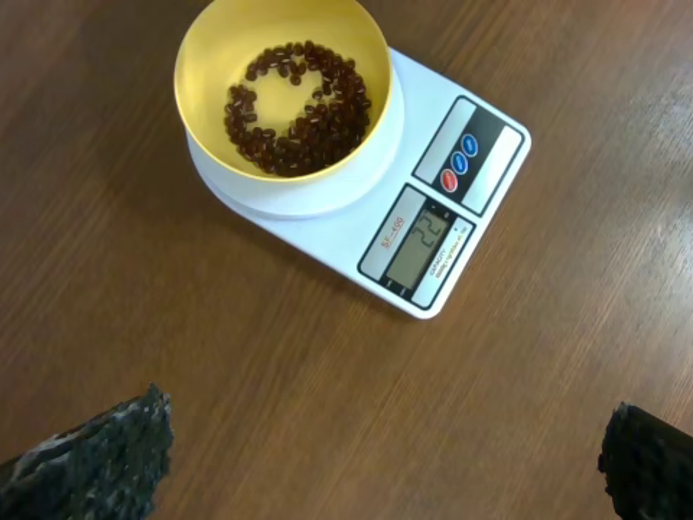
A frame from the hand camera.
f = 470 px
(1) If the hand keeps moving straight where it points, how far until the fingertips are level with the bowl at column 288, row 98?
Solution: Approx. 24.2 centimeters.
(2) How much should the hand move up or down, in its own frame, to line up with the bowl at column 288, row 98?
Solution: 3.4 centimeters up.
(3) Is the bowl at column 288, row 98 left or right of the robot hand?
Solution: Left.
